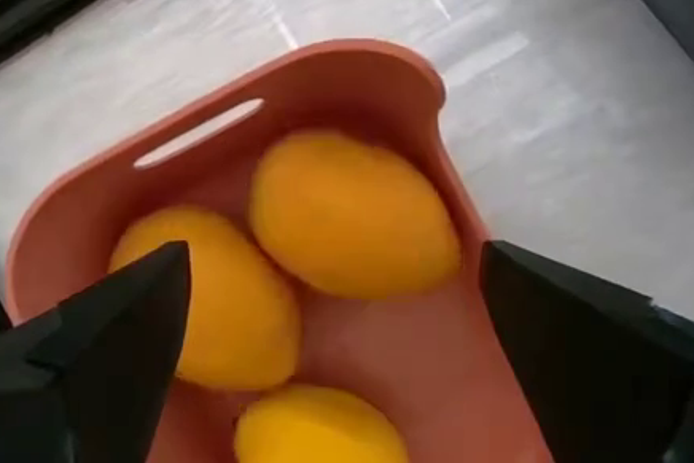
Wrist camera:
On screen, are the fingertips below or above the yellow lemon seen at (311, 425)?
above
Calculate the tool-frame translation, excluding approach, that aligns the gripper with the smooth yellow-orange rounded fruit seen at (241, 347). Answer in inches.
left: 1.0, then down: 2.2
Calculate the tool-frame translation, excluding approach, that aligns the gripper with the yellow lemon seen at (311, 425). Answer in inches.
left: 0.1, then down: 3.4
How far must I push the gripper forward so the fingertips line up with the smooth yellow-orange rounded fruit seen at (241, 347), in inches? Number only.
1.9
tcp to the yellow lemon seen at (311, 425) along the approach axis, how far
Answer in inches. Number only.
1.8
